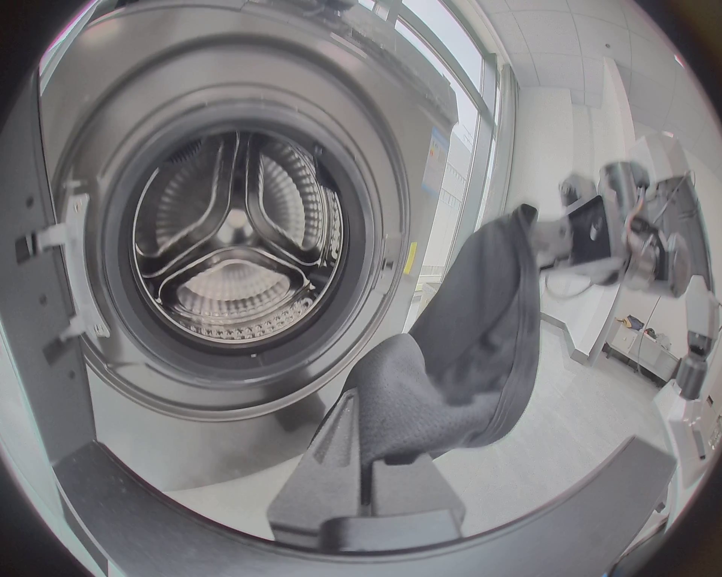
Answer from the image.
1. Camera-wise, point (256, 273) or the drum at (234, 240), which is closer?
The drum at (234, 240) is nearer the lens.
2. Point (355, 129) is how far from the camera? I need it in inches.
I'd say 7.6 in.
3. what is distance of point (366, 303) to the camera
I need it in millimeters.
Looks like 322 mm.
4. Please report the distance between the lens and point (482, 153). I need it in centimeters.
The camera is 153.6 cm from point (482, 153).
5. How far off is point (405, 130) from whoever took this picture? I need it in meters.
Looks like 0.226 m.
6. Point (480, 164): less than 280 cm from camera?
yes
